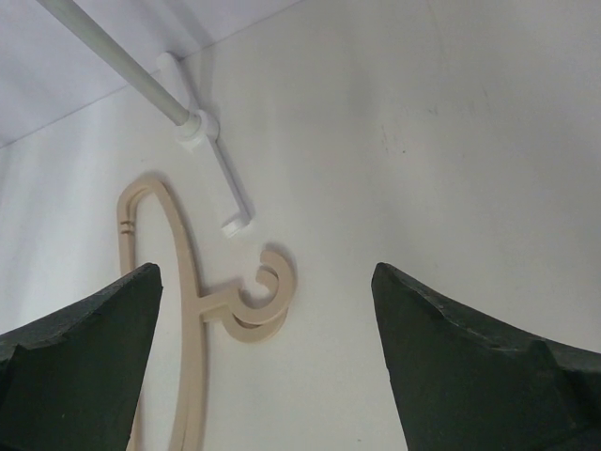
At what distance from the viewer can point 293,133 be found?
0.50 m

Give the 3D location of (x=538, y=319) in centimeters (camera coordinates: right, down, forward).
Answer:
(18.6, 7.4, 33.0)

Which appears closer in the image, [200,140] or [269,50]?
[200,140]

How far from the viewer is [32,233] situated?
0.65 m

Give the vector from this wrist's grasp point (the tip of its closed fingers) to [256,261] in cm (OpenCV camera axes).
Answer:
(-3.7, 2.3, 30.2)

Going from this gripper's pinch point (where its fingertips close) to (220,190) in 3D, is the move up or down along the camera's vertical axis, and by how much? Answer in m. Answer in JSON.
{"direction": "up", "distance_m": 0.060}

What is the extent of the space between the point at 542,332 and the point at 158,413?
0.38m

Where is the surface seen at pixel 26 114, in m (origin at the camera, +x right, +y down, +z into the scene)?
(-0.521, -0.212, 0.728)

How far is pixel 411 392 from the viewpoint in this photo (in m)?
0.11

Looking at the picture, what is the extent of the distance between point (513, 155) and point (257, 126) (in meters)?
0.30

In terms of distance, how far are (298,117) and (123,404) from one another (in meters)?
0.44

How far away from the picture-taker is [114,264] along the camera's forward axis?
0.54 metres

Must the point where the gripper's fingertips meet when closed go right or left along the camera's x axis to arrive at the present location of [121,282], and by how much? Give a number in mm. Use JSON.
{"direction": "left", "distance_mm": 40}

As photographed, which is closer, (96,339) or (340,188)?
(96,339)

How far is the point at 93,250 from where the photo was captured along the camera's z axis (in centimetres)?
56.7

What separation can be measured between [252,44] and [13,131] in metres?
0.54

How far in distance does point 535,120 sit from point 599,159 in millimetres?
63

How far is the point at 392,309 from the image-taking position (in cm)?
12.8

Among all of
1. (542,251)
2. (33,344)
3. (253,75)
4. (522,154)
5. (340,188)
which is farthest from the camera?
(253,75)

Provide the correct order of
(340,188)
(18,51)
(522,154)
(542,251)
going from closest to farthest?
(542,251) < (522,154) < (340,188) < (18,51)

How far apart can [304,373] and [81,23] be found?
0.40 meters

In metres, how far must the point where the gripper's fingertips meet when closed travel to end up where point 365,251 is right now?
0.27

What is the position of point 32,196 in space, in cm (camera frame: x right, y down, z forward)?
(-47.9, -5.1, 68.6)

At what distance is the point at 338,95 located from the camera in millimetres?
493

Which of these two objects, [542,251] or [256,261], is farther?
[256,261]

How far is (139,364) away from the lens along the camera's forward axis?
12.0 centimetres

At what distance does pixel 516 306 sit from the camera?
338mm
